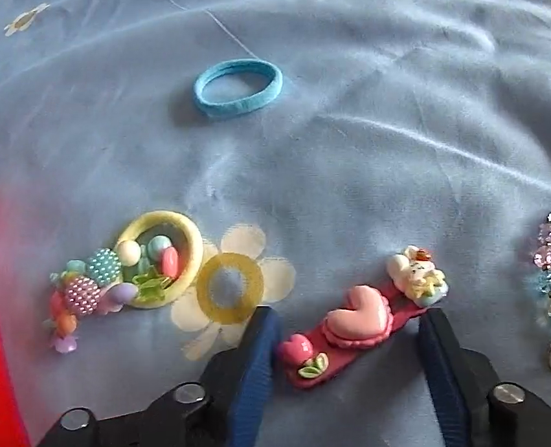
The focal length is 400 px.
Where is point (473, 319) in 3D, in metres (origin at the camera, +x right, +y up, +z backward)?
(0.060, -0.031, -0.110)

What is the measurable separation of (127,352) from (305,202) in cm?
8.5

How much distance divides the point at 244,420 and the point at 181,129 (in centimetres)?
13.0

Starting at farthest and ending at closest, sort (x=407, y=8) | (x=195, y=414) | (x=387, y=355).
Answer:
(x=407, y=8) > (x=387, y=355) > (x=195, y=414)

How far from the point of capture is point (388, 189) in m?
0.140

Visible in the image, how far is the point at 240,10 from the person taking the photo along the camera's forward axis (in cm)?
18.8

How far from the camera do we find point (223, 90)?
0.177 metres

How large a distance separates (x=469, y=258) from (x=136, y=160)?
141 mm

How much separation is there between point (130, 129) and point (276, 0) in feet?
0.331

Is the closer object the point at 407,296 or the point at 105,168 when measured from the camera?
the point at 407,296

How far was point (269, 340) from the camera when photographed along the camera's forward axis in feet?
0.362

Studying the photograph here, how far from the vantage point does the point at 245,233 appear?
145 mm

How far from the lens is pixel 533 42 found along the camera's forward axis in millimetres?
165

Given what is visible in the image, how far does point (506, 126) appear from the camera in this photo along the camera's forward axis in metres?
0.142

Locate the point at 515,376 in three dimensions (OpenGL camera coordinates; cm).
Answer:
(7.0, -4.7, -9.7)

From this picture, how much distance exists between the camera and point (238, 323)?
13.0 cm

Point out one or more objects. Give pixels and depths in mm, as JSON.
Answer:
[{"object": "bed", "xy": [431, 64], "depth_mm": 167}, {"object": "pink heart hair clip", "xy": [359, 332], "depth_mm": 107}]

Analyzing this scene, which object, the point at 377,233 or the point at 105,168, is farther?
the point at 105,168
